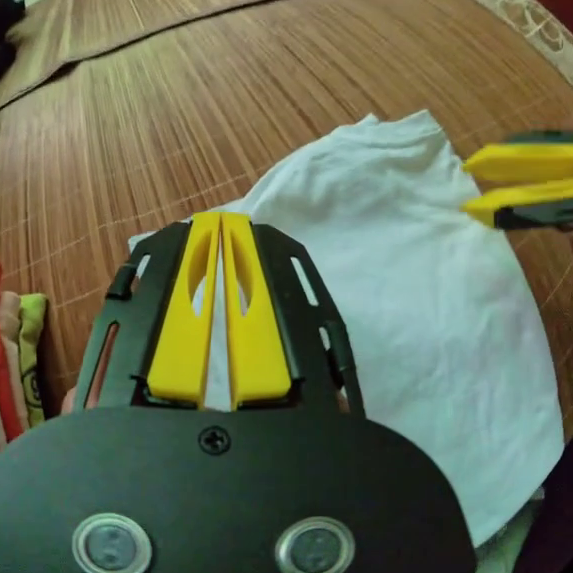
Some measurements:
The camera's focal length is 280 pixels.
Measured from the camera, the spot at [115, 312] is 7.2 cm away.
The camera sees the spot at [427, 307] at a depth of 23.4 cm.
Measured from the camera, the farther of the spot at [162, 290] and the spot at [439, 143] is the spot at [439, 143].
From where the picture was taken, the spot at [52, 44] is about 28.3 cm away.
